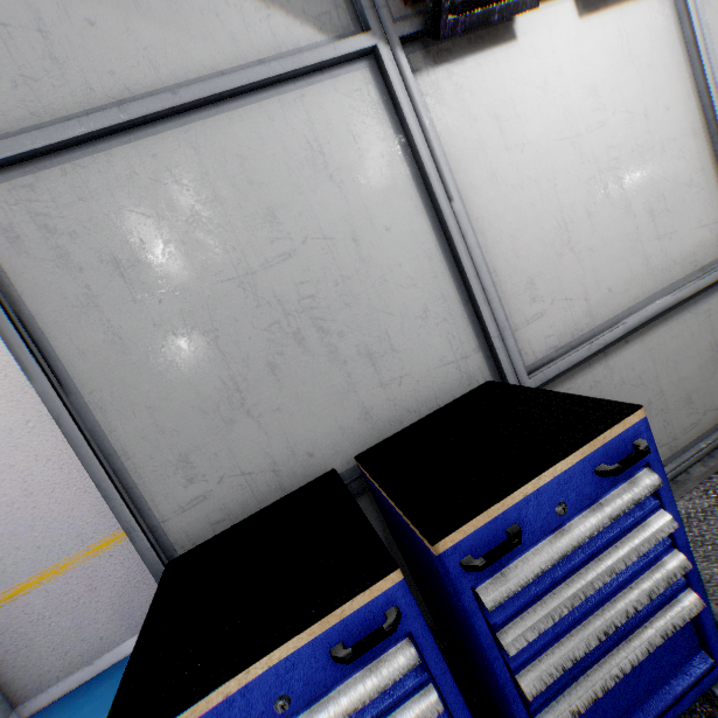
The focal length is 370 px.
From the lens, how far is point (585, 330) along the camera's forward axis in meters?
2.23

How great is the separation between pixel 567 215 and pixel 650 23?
1.28 meters

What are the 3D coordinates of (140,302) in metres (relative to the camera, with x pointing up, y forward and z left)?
(0.24, 1.58, 0.93)

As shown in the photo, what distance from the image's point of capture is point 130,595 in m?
3.38

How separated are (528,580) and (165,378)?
1533 mm

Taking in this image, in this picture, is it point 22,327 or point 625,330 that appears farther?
point 625,330

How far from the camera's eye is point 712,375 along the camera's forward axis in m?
2.54

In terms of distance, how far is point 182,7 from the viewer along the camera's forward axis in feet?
5.18

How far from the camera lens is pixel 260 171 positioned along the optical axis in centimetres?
169

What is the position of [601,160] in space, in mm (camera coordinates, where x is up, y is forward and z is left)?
(1153, 2205, -1411)

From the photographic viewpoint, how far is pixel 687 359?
2464 millimetres

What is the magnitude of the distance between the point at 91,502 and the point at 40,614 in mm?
1038

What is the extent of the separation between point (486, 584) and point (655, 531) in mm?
597

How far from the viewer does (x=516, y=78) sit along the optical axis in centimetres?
203

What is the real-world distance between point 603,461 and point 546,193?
1.60m

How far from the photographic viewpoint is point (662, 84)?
2303mm

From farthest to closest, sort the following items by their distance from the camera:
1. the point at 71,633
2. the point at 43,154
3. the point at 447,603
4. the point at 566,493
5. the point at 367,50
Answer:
1. the point at 71,633
2. the point at 367,50
3. the point at 43,154
4. the point at 447,603
5. the point at 566,493

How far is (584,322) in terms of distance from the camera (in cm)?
222

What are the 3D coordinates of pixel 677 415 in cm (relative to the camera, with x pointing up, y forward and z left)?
(-37, 246, -209)

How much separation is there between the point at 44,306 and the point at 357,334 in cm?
131

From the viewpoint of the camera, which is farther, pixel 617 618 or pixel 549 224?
pixel 549 224

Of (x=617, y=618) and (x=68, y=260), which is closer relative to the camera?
(x=617, y=618)

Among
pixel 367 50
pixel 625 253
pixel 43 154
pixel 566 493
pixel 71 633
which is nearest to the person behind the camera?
pixel 566 493
